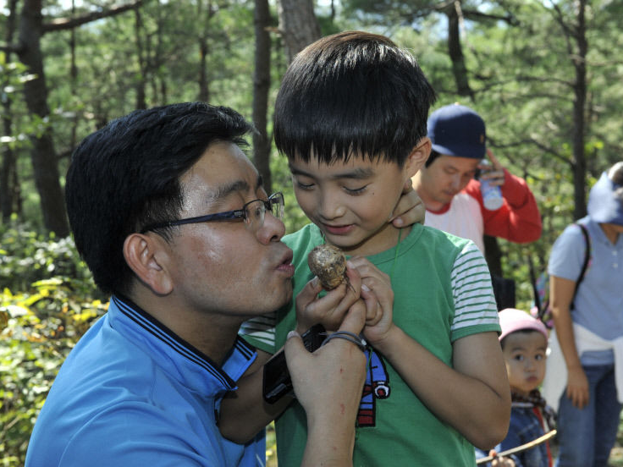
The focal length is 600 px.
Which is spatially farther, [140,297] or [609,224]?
[609,224]

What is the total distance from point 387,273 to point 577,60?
922 centimetres

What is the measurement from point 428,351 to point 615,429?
3.48 m

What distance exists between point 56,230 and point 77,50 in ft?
49.1

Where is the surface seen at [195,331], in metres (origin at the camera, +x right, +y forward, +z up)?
(-0.36, 1.88, -0.31)

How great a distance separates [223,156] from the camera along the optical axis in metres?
1.81

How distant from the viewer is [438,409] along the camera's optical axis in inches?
64.7

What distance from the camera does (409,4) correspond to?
34.4 feet

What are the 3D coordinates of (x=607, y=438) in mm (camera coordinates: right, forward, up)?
(2188, 4358, -1518)

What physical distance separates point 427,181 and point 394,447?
1.80 metres

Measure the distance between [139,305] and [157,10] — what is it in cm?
1587

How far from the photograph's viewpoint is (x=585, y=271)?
13.7 ft

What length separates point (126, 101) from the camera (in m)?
17.3

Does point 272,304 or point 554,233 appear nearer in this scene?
point 272,304

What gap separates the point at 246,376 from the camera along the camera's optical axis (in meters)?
2.00

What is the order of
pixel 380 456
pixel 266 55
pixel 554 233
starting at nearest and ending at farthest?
pixel 380 456
pixel 266 55
pixel 554 233

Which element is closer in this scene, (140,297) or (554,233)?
(140,297)

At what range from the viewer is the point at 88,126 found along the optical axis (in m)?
20.3

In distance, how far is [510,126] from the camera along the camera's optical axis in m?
11.8

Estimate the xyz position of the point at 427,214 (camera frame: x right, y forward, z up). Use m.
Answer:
(0.64, 3.27, 0.10)

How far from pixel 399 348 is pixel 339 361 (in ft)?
0.57

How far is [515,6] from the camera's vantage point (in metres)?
11.1

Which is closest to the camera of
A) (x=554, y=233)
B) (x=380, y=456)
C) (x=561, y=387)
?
(x=380, y=456)
